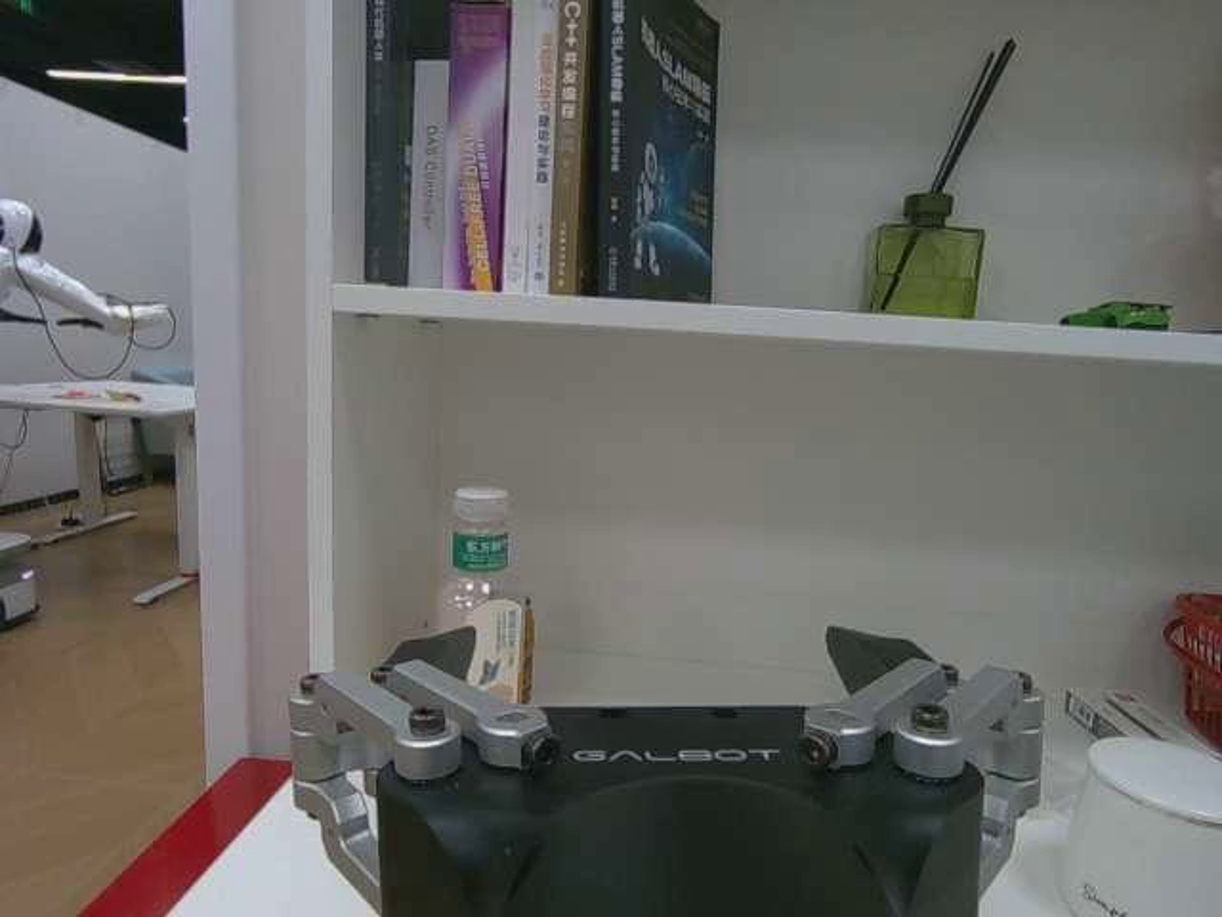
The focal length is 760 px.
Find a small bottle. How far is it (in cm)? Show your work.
Pixel: (936, 281)
Opposite edges: (875, 248), (980, 261)
Size in the image = sqrt((980 - 875)^2 + (261 - 248)^2) = 106 px
Actual size: about 8.6 cm
Distance = focal length * actual size / size in the image = 760 * 8.6 / 106 = 61.7 cm
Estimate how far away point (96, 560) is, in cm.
321.4
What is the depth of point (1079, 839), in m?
0.42
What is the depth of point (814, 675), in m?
0.73
